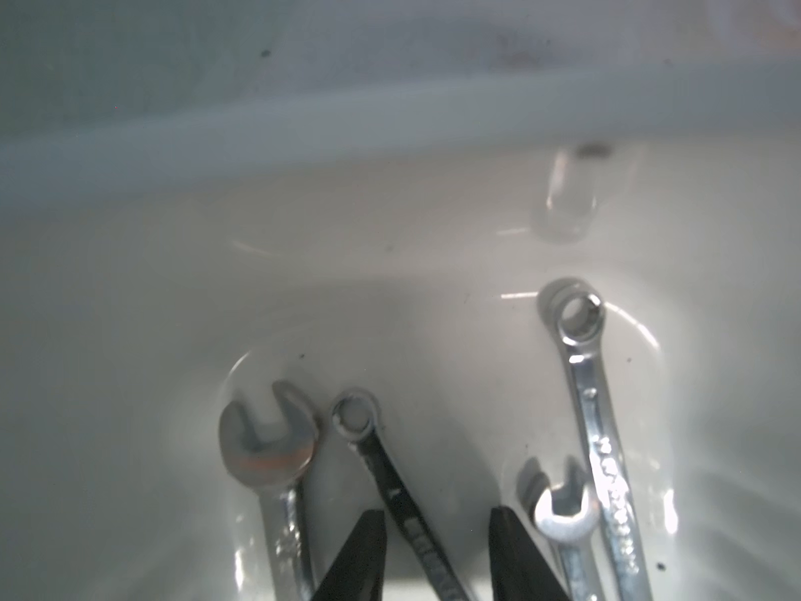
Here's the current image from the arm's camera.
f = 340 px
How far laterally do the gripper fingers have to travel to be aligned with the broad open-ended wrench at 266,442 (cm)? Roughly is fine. left 5 cm
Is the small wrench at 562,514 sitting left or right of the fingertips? right
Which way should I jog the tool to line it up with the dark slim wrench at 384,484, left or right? left
